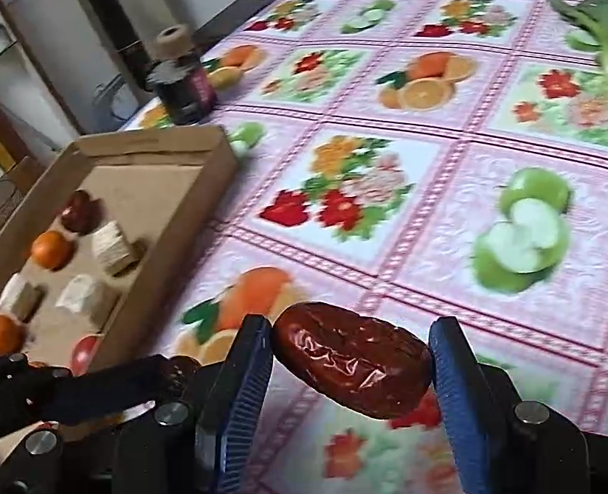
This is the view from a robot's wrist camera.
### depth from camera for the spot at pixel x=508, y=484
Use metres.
0.065 m

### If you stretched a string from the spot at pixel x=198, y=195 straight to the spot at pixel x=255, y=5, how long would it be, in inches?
59.1 in

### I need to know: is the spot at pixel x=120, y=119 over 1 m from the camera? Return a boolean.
true

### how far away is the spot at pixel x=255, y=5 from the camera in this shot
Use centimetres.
152.8 cm

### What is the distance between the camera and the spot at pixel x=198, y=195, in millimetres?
308 mm

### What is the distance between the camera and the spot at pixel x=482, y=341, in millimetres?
198 mm

